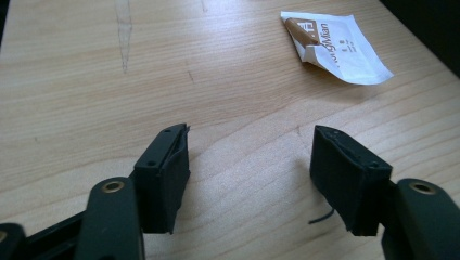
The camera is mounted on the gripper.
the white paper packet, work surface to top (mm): 17
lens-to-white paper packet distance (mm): 146
